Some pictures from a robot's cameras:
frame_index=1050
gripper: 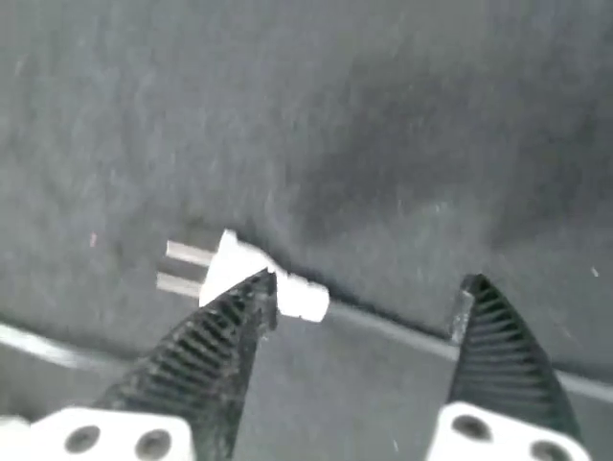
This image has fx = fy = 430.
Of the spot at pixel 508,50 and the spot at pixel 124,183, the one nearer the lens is the spot at pixel 508,50.
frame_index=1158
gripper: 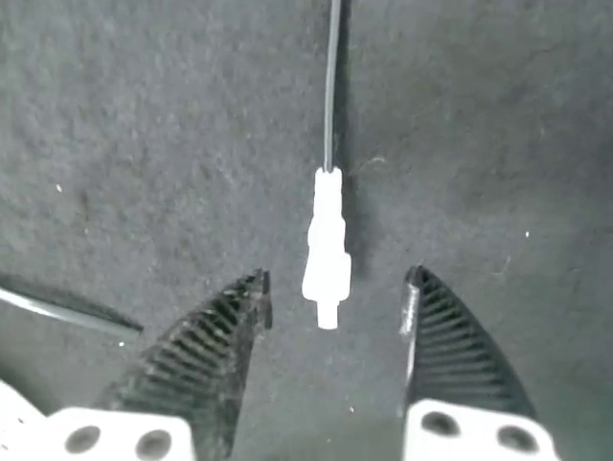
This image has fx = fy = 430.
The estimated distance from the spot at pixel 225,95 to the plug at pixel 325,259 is 5.7 centimeters.
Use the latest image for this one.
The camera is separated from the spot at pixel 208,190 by 14.0 centimeters.
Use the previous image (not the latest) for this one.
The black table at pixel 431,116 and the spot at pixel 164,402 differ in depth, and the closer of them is the spot at pixel 164,402.
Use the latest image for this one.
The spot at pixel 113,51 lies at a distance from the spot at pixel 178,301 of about 9.0 centimeters.
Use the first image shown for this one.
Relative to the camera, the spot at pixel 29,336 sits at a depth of 15.5 centimeters.
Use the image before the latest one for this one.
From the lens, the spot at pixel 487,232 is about 12.7 centimeters away.
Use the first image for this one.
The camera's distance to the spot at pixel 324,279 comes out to 13.7 centimeters.
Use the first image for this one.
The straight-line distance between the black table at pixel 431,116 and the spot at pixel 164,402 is 8.8 centimeters.
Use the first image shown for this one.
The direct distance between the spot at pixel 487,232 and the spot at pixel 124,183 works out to 10.5 centimeters.
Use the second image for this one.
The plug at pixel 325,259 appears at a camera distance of 13.6 centimeters.
